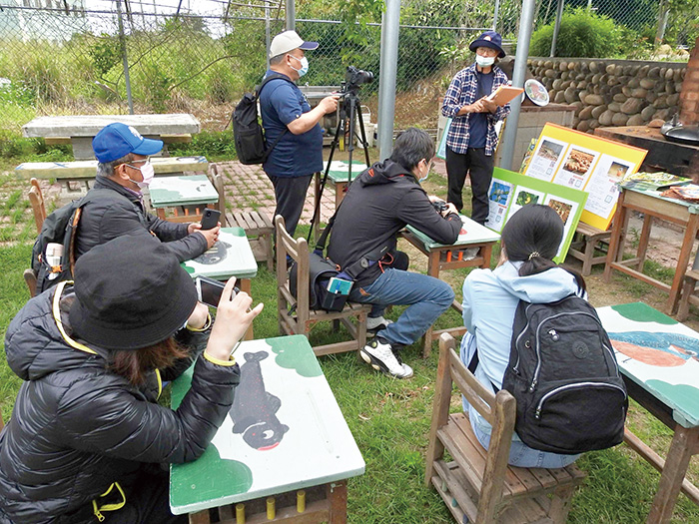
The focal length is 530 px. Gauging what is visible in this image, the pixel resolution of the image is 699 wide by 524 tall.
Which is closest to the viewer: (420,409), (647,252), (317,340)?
(420,409)

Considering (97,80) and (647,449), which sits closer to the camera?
(647,449)

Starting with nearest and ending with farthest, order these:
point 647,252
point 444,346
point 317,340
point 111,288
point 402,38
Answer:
point 111,288 < point 444,346 < point 317,340 < point 647,252 < point 402,38

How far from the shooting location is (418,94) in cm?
1116

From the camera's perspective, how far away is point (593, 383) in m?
1.71

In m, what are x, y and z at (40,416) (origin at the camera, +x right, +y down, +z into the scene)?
(-0.78, 0.39, 1.36)

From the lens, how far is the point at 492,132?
4.86 meters

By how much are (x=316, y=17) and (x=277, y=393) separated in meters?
10.8

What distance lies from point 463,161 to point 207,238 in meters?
2.88

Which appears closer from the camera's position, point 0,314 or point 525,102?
point 0,314

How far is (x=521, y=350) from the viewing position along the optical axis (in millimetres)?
1818

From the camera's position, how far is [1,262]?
454 centimetres

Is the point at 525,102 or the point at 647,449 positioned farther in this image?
the point at 525,102

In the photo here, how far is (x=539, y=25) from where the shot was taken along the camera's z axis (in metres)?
9.64

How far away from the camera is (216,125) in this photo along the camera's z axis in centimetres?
938

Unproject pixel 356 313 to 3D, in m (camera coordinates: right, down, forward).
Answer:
(0.04, 0.31, 3.18)

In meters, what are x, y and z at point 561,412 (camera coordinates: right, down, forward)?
(0.69, 0.49, 1.73)

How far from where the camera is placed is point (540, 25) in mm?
9633

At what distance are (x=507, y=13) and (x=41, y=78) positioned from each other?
340 inches

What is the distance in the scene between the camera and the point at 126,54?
7.77 meters

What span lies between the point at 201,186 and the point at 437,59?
7.74 metres

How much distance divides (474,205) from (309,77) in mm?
6557

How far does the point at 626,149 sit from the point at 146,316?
4.47 m
